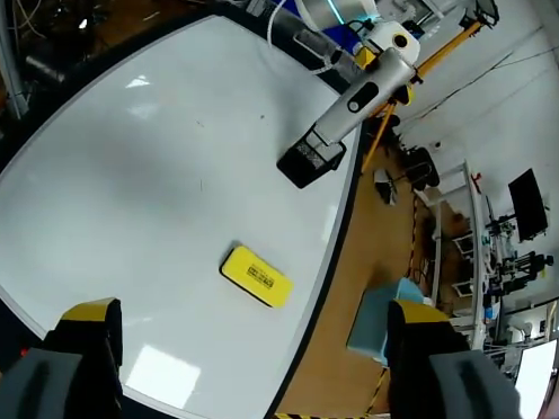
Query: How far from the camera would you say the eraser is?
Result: 33.8 cm
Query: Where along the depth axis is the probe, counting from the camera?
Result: 26.6 cm
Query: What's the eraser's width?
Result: 5.3 cm
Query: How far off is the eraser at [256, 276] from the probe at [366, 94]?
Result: 30.0 cm
